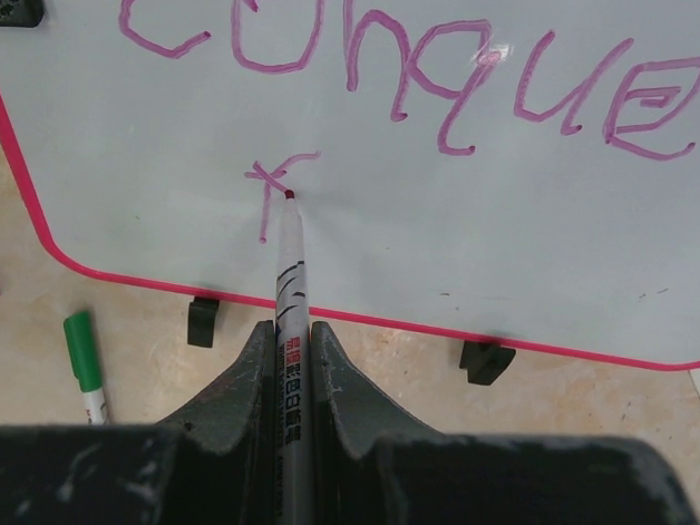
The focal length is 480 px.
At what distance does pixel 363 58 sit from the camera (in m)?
0.134

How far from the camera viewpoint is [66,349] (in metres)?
0.247

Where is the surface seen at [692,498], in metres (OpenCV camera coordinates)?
(0.214, 0.148, 0.316)

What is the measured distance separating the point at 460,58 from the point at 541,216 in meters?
0.074

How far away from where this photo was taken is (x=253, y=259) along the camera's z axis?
20.6 cm

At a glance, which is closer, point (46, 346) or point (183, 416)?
point (183, 416)

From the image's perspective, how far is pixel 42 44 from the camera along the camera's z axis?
131 millimetres

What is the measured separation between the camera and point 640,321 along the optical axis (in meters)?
0.237

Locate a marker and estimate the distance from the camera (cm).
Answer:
(290, 255), 15.8 cm

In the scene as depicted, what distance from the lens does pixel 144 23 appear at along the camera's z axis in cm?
12.6

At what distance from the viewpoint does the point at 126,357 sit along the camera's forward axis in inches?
9.95

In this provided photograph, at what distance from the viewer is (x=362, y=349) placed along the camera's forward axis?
0.274 m

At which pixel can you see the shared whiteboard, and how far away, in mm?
(507,240), 194 mm

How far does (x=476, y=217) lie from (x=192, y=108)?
108mm

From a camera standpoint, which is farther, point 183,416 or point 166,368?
point 166,368

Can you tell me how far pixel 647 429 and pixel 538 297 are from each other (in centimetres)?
15.4

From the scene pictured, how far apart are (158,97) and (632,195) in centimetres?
16.1

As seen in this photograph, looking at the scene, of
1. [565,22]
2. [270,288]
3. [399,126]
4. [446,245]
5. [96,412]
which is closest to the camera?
[565,22]

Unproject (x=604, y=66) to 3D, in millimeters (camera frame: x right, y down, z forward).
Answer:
(69, -53, 136)
